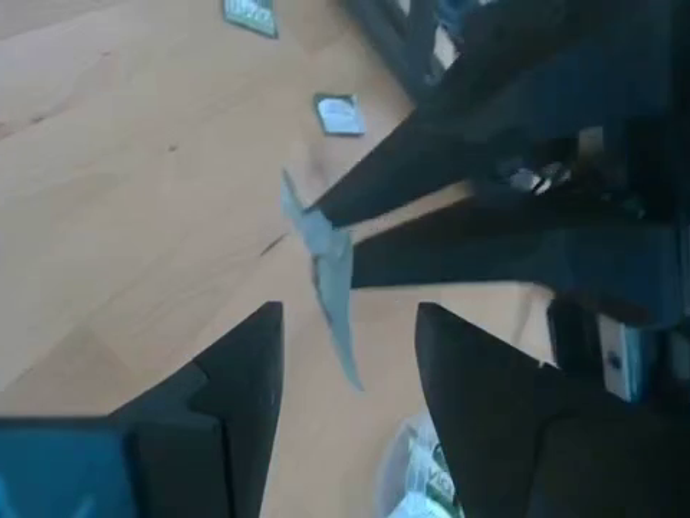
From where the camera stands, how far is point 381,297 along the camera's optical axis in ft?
1.222

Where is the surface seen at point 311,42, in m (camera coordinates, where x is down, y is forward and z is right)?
(-0.197, 0.425, -0.031)

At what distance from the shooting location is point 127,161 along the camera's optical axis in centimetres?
26.0

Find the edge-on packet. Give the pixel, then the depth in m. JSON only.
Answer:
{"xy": [327, 281], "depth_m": 0.112}

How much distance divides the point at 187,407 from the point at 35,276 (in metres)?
0.195

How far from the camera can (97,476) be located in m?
0.034

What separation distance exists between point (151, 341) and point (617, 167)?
21.3 cm

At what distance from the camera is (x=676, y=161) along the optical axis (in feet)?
0.385

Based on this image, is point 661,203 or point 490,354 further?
point 661,203

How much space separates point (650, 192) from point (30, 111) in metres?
0.271

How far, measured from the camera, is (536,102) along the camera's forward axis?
0.104 meters

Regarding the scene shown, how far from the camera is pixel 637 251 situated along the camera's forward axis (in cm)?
11.4

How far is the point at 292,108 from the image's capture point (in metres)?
0.375

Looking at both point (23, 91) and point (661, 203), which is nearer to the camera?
point (661, 203)

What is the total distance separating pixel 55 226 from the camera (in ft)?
0.725

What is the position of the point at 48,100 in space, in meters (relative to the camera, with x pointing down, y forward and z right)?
(-0.086, 0.239, -0.161)

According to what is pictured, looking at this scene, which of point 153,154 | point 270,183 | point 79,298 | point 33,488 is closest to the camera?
point 33,488

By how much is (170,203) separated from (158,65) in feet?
0.330
